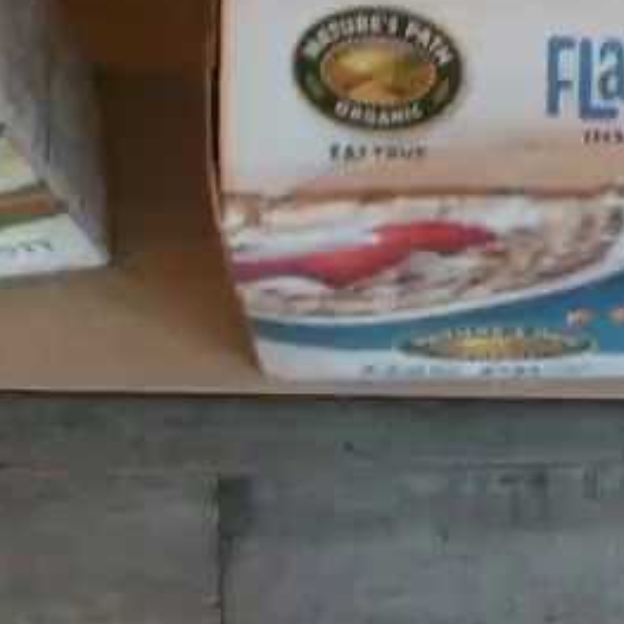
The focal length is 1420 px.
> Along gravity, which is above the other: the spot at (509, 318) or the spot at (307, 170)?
The spot at (307, 170) is higher.
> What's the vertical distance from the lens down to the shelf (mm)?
The camera is at 437 mm.
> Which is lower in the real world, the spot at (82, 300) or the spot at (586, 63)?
It's the spot at (82, 300).
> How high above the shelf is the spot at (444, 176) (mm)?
It's 200 mm up.
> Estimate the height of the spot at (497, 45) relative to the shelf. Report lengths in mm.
It's 198 mm up.
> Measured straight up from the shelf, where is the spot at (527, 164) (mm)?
It's 199 mm up.
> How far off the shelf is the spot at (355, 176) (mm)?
It's 201 mm up.
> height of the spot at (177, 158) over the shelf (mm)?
It's 0 mm up.
